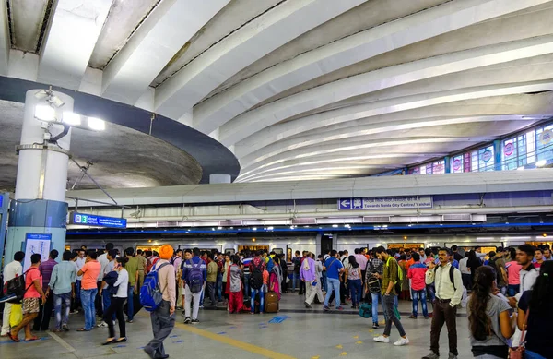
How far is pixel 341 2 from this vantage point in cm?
819

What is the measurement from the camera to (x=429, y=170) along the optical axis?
110 ft

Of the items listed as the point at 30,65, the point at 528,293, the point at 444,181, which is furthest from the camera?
the point at 444,181

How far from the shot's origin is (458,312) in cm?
1060

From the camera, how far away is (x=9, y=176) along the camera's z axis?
961 inches

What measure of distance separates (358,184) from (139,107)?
28.7 feet

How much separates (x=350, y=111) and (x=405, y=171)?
2111cm

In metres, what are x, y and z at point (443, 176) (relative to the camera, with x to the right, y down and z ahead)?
(6.41, -0.11, 15.91)

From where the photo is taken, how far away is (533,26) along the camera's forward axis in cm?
1147

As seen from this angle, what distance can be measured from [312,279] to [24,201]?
7.87 m

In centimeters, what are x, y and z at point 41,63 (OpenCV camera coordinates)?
(-522, -258, 923)

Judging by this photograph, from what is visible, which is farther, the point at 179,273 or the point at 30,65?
the point at 179,273

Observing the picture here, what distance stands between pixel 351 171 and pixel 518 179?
2044cm

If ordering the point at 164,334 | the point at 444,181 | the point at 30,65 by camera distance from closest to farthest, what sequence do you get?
the point at 164,334, the point at 30,65, the point at 444,181

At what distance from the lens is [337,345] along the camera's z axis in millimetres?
7152

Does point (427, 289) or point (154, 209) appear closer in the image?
point (427, 289)

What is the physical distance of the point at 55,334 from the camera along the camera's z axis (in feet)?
27.3

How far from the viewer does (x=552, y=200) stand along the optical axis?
1442 centimetres

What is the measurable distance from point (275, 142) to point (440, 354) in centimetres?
1439

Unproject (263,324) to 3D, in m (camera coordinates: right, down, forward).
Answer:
(-0.30, 3.28, 9.41)

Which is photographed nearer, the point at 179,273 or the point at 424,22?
the point at 424,22

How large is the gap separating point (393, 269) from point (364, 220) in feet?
26.3

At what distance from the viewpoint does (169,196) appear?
59.1ft
